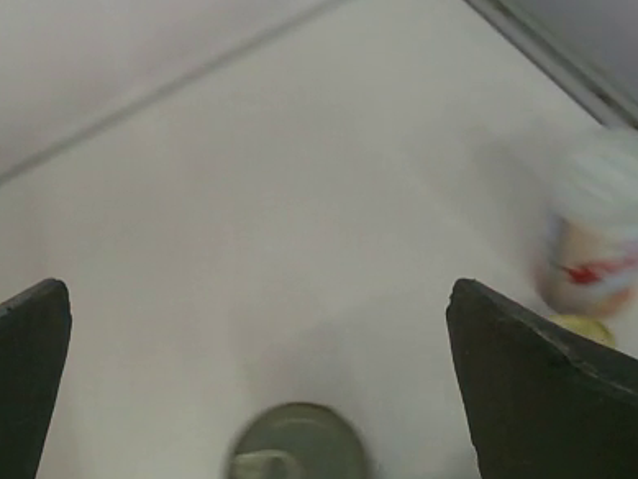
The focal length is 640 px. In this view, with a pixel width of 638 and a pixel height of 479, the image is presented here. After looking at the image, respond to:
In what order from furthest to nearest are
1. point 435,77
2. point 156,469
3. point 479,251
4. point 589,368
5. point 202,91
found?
point 202,91 > point 435,77 > point 479,251 > point 156,469 > point 589,368

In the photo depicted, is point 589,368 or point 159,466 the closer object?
point 589,368

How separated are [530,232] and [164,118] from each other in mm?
358

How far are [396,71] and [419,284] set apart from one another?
0.220 m

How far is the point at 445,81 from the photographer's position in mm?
572

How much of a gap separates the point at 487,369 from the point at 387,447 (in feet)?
1.022

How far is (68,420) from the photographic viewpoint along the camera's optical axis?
1.556ft

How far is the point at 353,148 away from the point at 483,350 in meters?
0.434

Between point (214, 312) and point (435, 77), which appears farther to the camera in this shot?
point (435, 77)

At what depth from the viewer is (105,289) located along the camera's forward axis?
0.530 m

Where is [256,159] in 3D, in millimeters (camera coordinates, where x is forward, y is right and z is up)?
(569, -56, 71)

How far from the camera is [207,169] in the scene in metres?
0.576

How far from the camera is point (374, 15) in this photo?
25.05 inches

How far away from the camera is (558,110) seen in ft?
1.737

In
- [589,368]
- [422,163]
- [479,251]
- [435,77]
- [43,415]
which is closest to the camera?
[589,368]

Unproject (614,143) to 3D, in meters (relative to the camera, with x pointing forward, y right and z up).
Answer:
(0.359, 0.160, 0.052)

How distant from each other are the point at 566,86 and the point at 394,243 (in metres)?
0.208

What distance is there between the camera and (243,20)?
25.63 inches

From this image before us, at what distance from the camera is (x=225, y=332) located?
19.13 inches

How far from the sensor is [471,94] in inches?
21.97

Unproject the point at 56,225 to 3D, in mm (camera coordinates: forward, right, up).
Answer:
(580, -245, 13)

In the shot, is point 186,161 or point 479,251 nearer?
point 479,251

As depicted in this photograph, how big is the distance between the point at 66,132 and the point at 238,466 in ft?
1.490
